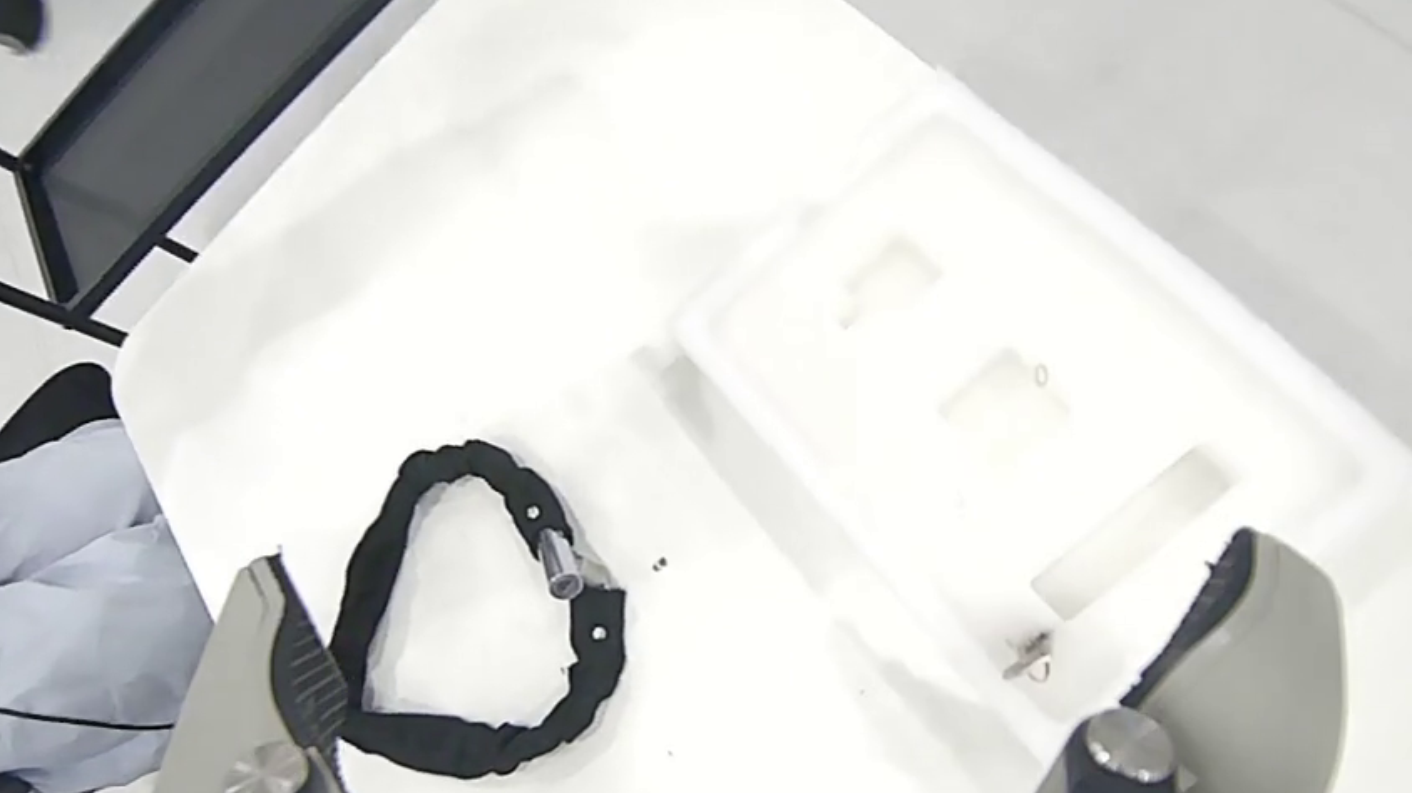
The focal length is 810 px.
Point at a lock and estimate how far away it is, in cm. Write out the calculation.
Pixel: (452, 736)
Opposite edges: (448, 777), (522, 464)
Apparent size = sqrt((522 - 448)^2 + (777 - 464)^2) = 322 px
True size ≈ 18.8 cm
Depth = focal length * true size / apparent size = 810 * 18.8 / 322 = 47.3 cm
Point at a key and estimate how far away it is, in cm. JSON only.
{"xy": [1026, 656], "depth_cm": 36.2}
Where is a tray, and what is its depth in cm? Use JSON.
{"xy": [1186, 333], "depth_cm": 36.4}
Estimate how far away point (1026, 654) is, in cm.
36.3
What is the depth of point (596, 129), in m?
0.532
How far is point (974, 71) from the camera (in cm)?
113.2
